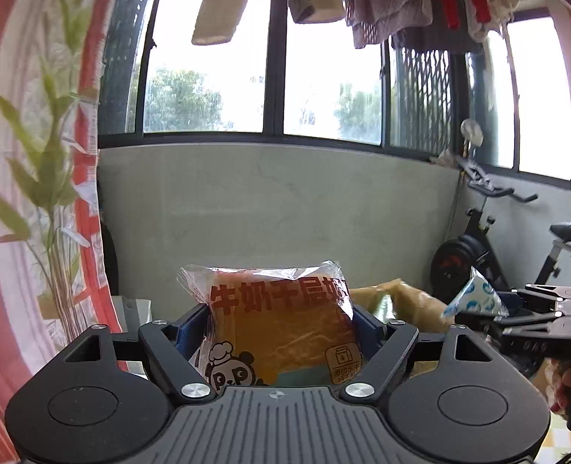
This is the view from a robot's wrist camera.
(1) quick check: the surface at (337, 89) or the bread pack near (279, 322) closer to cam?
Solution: The bread pack near (279, 322)
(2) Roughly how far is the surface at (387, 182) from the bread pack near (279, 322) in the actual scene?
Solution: 165 centimeters
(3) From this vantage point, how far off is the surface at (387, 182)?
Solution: 161 centimeters
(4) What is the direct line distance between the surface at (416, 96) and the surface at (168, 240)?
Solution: 195 centimeters
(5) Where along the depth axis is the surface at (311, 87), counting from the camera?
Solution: 150 centimeters
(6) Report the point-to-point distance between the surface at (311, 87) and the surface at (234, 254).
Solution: 107 centimeters
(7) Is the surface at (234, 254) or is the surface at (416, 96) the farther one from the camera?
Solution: The surface at (416, 96)
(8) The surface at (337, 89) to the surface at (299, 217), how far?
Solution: 84 centimeters
